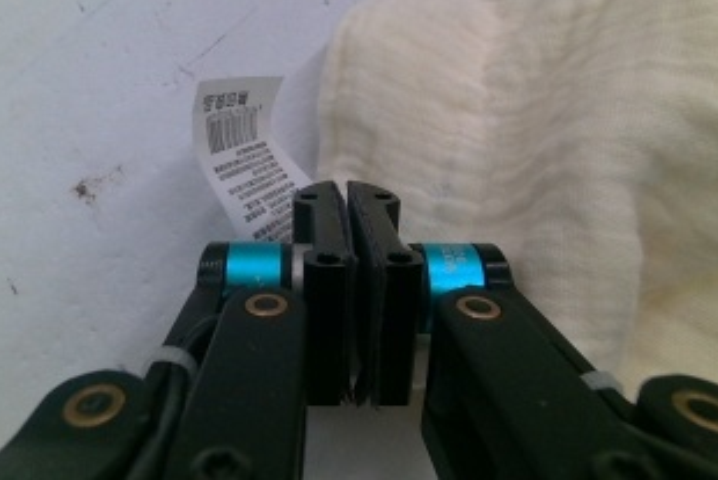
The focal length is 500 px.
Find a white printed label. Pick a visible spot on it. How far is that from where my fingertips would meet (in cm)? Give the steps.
Where the fingertips would meet: pixel (335, 235), depth ≈ 11.4 cm
White printed label: pixel (246, 156), depth ≈ 10.6 cm
Forward = object depth - fingertip depth = 10.6 - 11.4 = -0.8 cm
Right of the fingertips ≈ -1.9 cm
Down from the fingertips ≈ -1.7 cm
Total distance = √(forward² + right² + down²) = √((-0.8)² + (-1.9)² + (-1.7)²) = 2.7 cm
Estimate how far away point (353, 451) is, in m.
0.103
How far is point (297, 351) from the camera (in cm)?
6.2
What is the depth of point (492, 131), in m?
0.126
